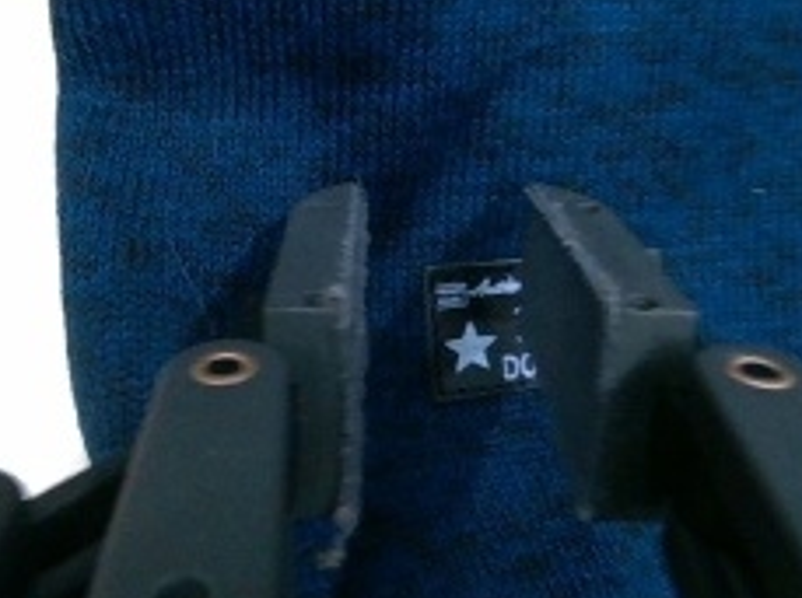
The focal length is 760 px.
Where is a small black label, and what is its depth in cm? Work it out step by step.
Position in the image: (485, 365)
Edge pixels: (471, 263), (485, 392)
Apparent span = √((485 − 471)² + (392 − 263)²) = 130 px
Real span ≈ 1.9 cm
Distance = focal length × real span / apparent span = 760 × 1.9 / 130 = 11.1 cm
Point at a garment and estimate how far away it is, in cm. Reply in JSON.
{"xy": [726, 5], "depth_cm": 12.5}
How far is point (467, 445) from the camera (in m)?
0.114
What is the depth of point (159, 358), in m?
0.104
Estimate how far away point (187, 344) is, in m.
0.106
